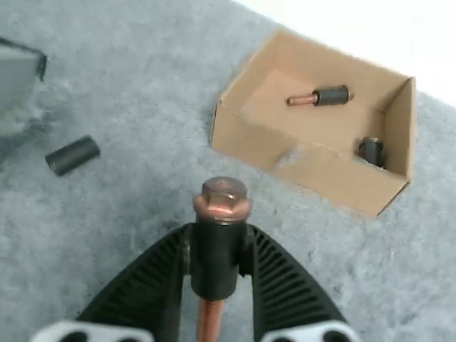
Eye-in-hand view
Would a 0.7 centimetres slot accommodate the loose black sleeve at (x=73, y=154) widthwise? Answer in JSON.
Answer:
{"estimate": false}
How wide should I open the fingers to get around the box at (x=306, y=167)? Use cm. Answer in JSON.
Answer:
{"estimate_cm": 14.9}
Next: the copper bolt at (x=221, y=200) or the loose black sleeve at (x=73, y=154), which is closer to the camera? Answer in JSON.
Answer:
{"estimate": "copper bolt"}
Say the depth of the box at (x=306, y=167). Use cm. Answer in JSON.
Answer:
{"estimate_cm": 24.8}
